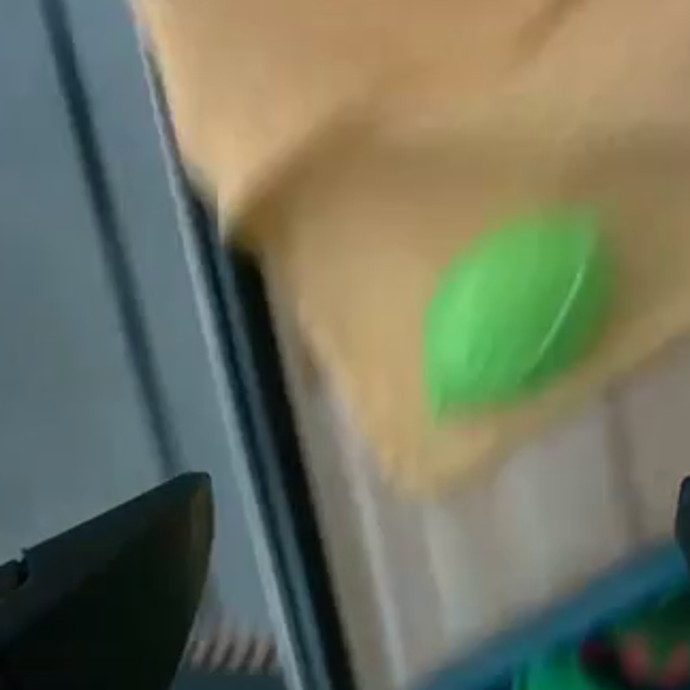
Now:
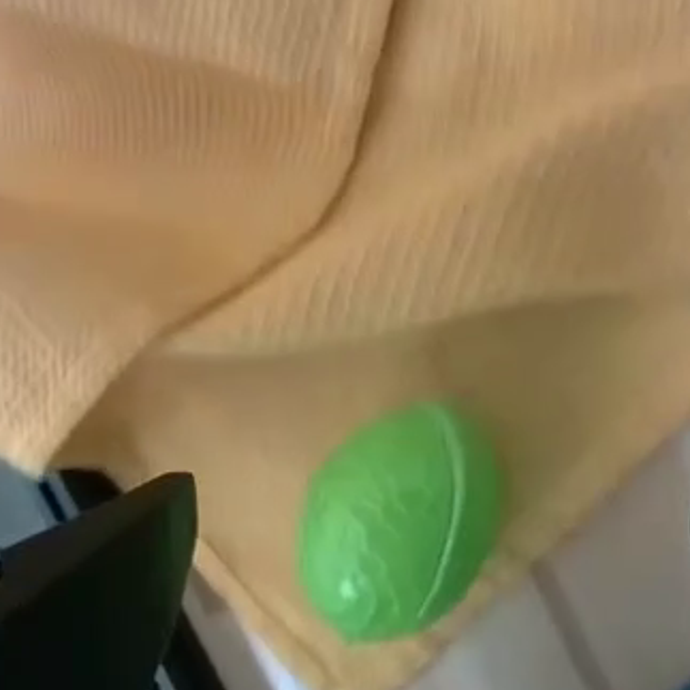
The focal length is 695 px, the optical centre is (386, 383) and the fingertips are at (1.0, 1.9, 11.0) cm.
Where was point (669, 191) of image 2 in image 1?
out of view
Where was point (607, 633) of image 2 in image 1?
[652, 457]
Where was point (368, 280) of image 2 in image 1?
[555, 89]
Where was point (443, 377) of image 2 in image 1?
[579, 206]
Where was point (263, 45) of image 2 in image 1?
out of view
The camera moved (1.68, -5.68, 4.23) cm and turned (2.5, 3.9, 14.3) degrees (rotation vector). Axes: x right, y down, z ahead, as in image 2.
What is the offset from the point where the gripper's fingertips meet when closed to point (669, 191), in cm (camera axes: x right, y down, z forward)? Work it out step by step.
Match in image 1: out of view, so can't triangulate
Estimated depth ≈ 15.0 cm
Right of the camera = (x − centre x) × depth ÷ focal length = (669 − 386) × 15.0 ÷ 695 = 6.1 cm
Down from the camera = (y − centre y) × depth ÷ focal length = (191 − 383) × 15.0 ÷ 695 = -4.1 cm
Offset = (right, down, depth) − fingertips = (6.1, -4.1, 15.0) − (1.0, 1.9, 11.0) = (5.1, -6.0, 4.0) cm
If I closed now, would that point be between the fingertips? no
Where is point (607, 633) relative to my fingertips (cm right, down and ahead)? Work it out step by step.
Match in image 1: (652, 457)
Lens distortion: small
Without the rotation = (652, 457) rotated by (-2.5, -3.9, -14.3) degrees = (614, 424)
Disparity in y = 424 − 633 = -209 px
Pixels from centre = 424 − 383 = 41 px
Depth = (focal length × move down − pixels from centre × move ahead) ÷ disparity = (695 × (-5.68) − 41 × 4.23) ÷ (-209) = (-3947.6 − 173.43) ÷ (-209) = -4121.03 ÷ (-209) = 19.7 cm
Right of the camera = (x − centre x) × depth ÷ focal length = (607 − 386) × 19.7 ÷ 695 = 6.3 cm
Down from the camera = (y − centre y) × depth ÷ focal length = (633 − 383) × 19.7 ÷ 695 = 7.1 cm
Offset = (right, down, depth) − fingertips = (6.3, 7.1, 19.7) − (1.0, 1.9, 11.0) = (5.3, 5.2, 8.7) cm
If I closed now, would that point be between the fingertips? no
